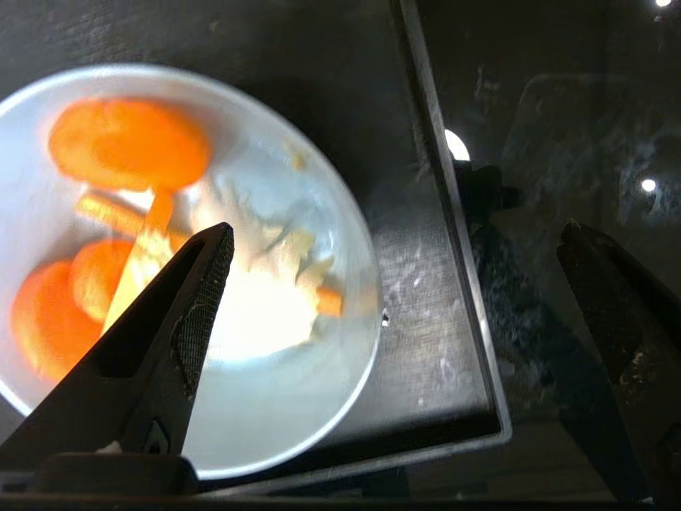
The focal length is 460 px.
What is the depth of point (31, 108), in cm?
11.5
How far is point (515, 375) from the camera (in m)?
0.190
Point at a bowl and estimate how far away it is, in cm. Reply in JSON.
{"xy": [277, 396], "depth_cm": 15.2}
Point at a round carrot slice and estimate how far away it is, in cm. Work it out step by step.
Position in the image: (129, 144)
Edge pixels: (130, 99), (130, 189)
Size in pixels = 189 - 99 = 90 px
Actual size ≈ 2.7 cm
Distance from the camera = focal length × actual size / size in pixels = 460 × 2.7 / 90 = 13.8 cm
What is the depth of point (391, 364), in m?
0.184
